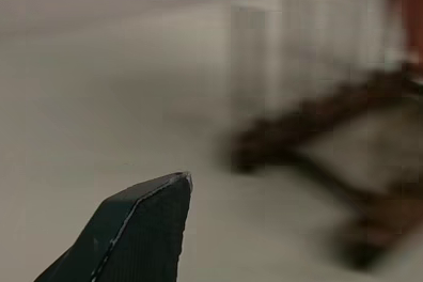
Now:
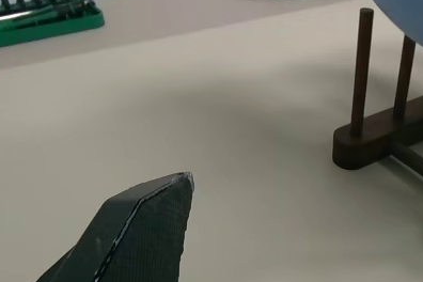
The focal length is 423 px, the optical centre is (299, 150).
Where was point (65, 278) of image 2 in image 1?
on the gripper
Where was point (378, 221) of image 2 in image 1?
[272, 229]
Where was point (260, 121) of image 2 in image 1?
[148, 126]
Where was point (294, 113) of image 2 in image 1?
[186, 117]
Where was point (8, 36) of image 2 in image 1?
out of view
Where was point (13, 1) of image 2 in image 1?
out of view
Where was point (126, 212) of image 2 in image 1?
on the gripper
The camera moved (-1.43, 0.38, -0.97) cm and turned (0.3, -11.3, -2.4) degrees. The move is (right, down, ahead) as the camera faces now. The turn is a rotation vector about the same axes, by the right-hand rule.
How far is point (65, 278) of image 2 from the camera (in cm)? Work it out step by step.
Match in image 1: it moves with the camera, so can't triangulate
Estimated depth ≈ 6.0 cm
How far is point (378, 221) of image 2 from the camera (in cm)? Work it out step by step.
Match in image 1: (272, 229)
Lens distortion: small
Without the rotation = (272, 229) rotated by (-0.3, 11.3, 2.4) degrees = (352, 232)
Parallax in x = 352 - 378 = -26 px
Pixels from centre = 352 - 299 = 53 px
Depth = (focal length * move right - pixels from centre * move ahead) / parallax = (423 * (-1.43) - 53 * (-0.97)) / (-26) = (-604.89 - (-51.41)) / (-26) = -553.48 / (-26) = 21.3 cm
